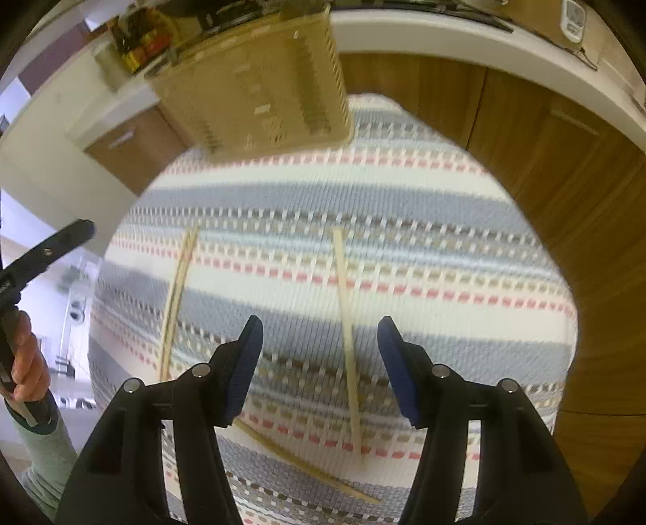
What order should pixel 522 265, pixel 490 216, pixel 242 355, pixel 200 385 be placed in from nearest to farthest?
pixel 200 385 → pixel 242 355 → pixel 522 265 → pixel 490 216

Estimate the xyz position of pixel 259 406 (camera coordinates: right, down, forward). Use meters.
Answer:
(-0.050, 0.116, 0.173)

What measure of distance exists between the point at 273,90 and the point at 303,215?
0.399 feet

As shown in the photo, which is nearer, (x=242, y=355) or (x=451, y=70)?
(x=242, y=355)

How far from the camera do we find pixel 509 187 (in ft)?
1.379

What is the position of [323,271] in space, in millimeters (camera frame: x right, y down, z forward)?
(1, 7, 201)

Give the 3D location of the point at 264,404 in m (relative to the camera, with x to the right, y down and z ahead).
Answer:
(-0.045, 0.114, 0.173)

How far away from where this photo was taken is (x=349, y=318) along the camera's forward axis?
0.183 m

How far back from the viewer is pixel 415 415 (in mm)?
64

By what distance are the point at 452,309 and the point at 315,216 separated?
0.460 ft

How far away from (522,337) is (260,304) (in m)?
0.220

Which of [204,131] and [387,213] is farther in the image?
[204,131]

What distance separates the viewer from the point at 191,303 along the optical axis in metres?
0.222

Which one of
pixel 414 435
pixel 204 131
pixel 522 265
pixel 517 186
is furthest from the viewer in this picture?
pixel 517 186

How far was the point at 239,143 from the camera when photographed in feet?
0.815

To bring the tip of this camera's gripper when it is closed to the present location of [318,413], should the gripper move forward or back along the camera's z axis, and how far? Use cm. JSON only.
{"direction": "forward", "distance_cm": 3.3}

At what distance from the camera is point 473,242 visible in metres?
0.178

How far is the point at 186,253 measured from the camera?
0.805 ft

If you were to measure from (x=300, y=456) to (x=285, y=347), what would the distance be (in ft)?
0.306

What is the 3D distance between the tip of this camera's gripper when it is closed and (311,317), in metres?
0.062

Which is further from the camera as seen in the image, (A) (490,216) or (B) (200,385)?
(A) (490,216)

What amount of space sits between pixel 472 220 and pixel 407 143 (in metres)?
0.106

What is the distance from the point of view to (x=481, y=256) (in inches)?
6.81

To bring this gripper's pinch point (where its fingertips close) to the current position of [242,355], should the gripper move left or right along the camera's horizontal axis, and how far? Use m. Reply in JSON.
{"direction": "left", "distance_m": 0.032}

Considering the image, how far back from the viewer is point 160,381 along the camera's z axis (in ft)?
0.656

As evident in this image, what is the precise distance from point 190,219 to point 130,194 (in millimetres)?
698

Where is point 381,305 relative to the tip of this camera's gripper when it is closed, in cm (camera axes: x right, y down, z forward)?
(4.4, -0.5, 5.1)
